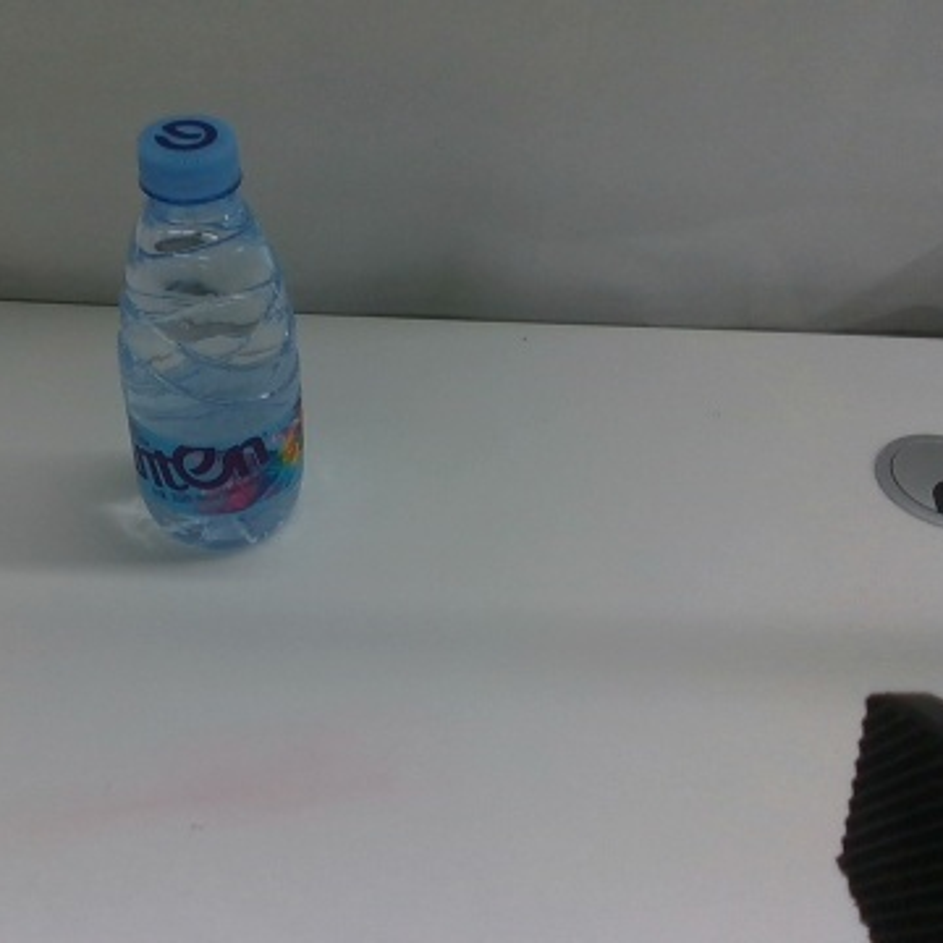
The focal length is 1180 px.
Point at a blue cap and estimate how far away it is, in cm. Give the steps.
Location: (187, 145)
Endpoints: (140, 159), (237, 159)
Size in the image = 237 - 140 = 97 px
Actual size ≈ 2.9 cm
Depth = focal length * actual size / size in the image = 1180 * 2.9 / 97 = 35.3 cm
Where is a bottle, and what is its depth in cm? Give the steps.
Location: (210, 365)
Endpoints: (120, 339), (295, 324)
Size in the image = sqrt((295 - 120)^2 + (339 - 324)^2) = 176 px
Actual size ≈ 6.2 cm
Depth = focal length * actual size / size in the image = 1180 * 6.2 / 176 = 41.6 cm
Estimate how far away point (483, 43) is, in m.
0.506
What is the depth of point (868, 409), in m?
0.520
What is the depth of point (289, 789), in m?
0.386
